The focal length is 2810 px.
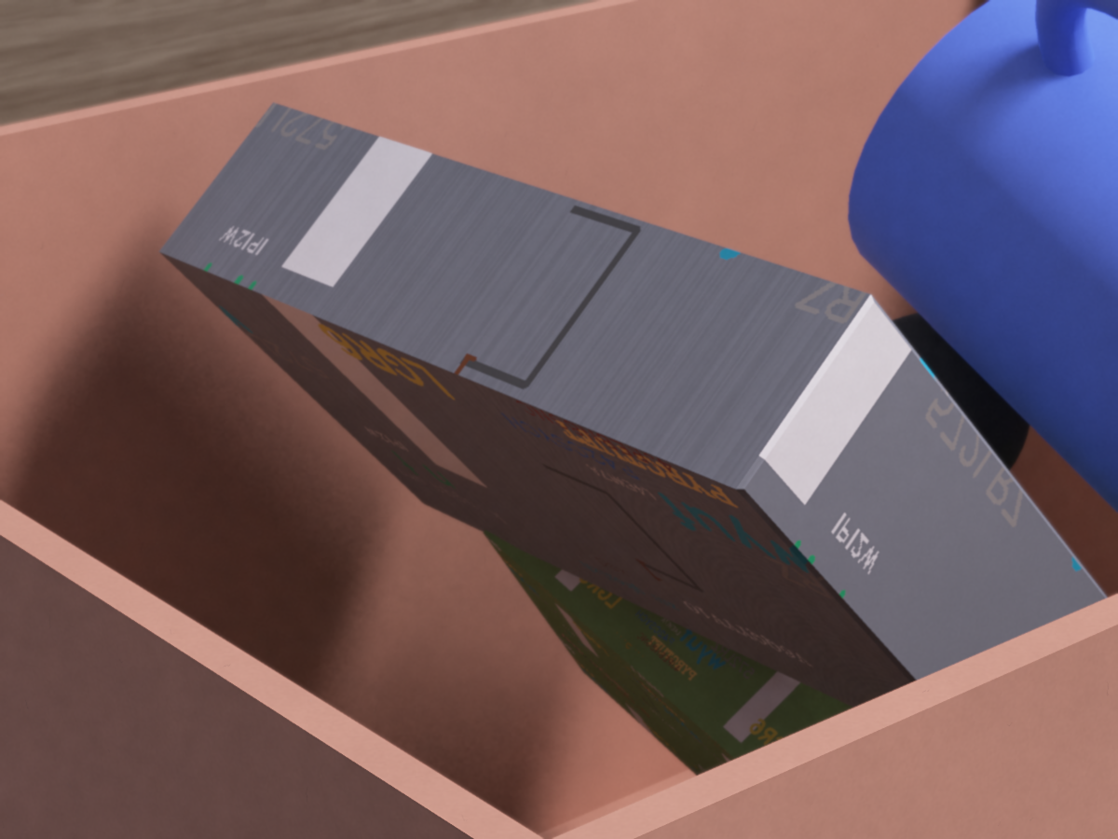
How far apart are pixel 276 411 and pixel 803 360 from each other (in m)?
0.211

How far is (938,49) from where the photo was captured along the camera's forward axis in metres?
0.560

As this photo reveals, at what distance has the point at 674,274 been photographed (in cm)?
48.6

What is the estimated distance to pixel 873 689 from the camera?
0.515m

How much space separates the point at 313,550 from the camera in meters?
0.660

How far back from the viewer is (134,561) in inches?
24.69

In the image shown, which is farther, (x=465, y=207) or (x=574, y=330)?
(x=465, y=207)

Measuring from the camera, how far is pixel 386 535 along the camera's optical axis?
0.673m

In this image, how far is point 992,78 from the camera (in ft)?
1.813

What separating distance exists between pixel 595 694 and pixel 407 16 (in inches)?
176.07

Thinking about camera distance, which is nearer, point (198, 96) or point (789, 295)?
point (789, 295)

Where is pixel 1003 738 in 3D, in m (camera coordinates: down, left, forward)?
(0.040, -0.056, 0.354)

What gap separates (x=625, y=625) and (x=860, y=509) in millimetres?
136

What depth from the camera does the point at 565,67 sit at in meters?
0.667

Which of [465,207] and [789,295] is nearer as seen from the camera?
[789,295]

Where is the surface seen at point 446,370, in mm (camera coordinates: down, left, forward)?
(-9, 20, 505)

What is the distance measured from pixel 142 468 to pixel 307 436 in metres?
0.044

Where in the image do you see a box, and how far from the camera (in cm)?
(633, 405), 47.3 cm
